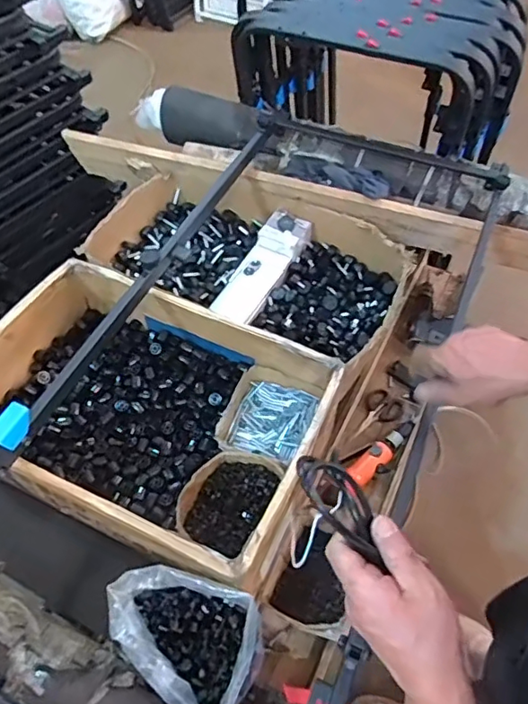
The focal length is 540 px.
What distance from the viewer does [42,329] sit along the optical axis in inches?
36.98

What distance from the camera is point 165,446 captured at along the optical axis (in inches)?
34.55

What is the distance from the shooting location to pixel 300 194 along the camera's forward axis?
1052 millimetres

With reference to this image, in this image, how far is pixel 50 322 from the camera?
3.104 feet

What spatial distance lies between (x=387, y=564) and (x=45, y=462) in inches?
23.17

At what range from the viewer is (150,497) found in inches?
32.88

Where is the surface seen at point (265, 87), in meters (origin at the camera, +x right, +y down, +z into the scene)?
(0.003, -0.599, 1.202)

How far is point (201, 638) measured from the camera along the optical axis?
65.7 centimetres

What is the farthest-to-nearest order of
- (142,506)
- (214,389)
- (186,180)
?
(186,180) → (214,389) → (142,506)

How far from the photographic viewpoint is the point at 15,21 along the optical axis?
4.316 feet

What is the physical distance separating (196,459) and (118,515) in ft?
0.638

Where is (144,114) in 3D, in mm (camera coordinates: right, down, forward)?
(-281, -559, 1257)

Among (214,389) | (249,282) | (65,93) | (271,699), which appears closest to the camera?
(271,699)

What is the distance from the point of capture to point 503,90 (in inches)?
42.53

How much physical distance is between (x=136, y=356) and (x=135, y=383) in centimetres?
5.1

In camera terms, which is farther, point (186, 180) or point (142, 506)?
point (186, 180)

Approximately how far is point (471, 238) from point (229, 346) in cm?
51.1

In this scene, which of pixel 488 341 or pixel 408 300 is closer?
pixel 488 341

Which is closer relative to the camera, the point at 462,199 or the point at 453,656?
the point at 453,656

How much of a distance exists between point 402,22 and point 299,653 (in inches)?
43.60

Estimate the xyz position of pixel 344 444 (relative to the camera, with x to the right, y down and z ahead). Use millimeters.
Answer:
(148, 169, 990)

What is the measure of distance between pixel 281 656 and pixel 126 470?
1.158 feet

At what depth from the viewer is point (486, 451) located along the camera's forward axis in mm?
1490
